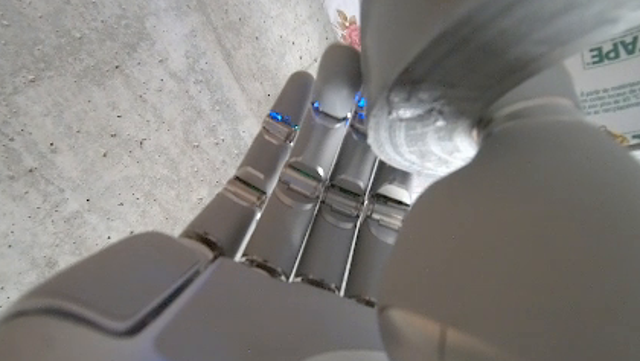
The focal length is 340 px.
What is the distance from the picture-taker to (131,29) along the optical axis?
0.54 m

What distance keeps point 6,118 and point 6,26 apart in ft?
0.33

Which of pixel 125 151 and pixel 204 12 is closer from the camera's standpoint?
pixel 125 151

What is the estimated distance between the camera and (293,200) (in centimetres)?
11.3

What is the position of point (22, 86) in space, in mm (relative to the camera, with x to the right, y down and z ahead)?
(-371, -107, 443)

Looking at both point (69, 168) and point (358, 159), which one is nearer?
point (358, 159)

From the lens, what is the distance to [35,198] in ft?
1.48

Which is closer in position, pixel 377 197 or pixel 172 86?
pixel 377 197

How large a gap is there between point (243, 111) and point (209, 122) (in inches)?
3.29

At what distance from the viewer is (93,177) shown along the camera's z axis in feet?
1.65

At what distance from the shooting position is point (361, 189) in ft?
0.39

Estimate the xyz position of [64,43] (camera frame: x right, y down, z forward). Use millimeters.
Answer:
(-341, -168, 477)

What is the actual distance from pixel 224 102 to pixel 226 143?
7.3 cm

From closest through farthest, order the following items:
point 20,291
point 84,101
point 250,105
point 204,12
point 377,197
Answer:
point 377,197 → point 20,291 → point 84,101 → point 204,12 → point 250,105

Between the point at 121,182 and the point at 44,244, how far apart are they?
12.1 centimetres

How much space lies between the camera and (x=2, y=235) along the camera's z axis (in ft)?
1.41

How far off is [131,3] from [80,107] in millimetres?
170

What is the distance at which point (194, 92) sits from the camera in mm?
623

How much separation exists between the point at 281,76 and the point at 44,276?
545 millimetres

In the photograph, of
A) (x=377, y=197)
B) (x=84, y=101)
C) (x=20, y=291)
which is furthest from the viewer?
(x=84, y=101)

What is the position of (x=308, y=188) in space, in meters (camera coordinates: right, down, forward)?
(-0.004, 0.003, 0.116)

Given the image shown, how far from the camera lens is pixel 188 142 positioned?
61.6 cm

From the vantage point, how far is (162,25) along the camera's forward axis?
0.58 metres
